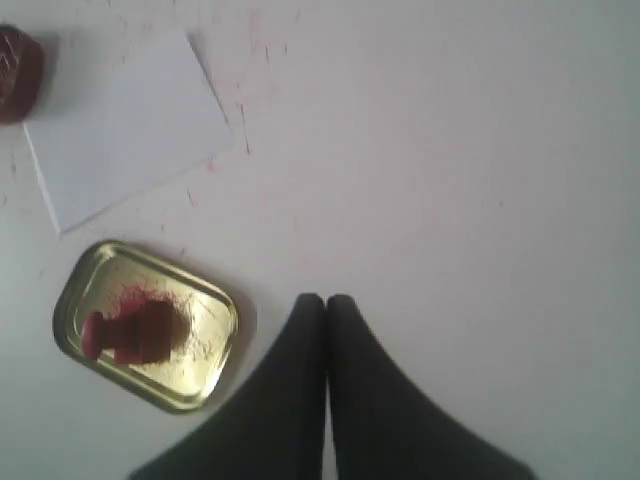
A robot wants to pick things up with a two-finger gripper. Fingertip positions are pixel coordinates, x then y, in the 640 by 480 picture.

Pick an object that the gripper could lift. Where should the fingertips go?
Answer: [[117, 404], [139, 272]]

